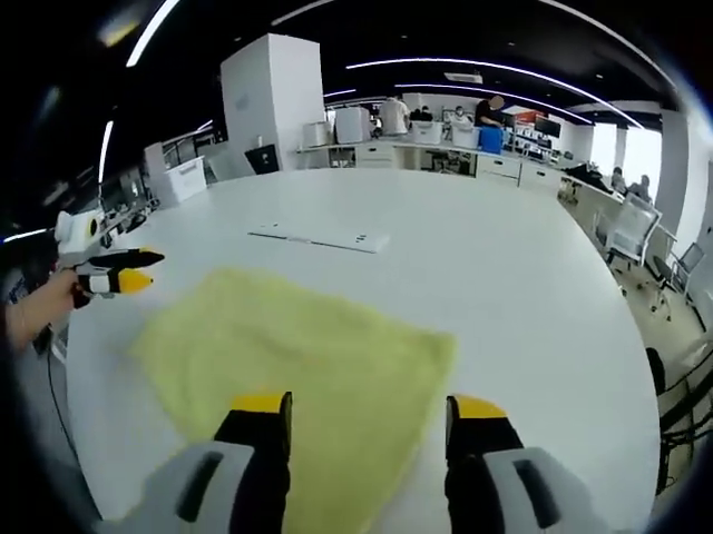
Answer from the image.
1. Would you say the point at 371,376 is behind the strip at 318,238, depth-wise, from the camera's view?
nope
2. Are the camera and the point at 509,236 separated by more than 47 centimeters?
nope
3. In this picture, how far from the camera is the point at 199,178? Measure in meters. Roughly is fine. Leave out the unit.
1.05
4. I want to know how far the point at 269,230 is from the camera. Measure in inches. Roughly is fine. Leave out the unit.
17
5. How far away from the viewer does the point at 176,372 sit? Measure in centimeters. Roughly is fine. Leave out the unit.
18
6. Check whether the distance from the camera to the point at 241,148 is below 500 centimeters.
yep
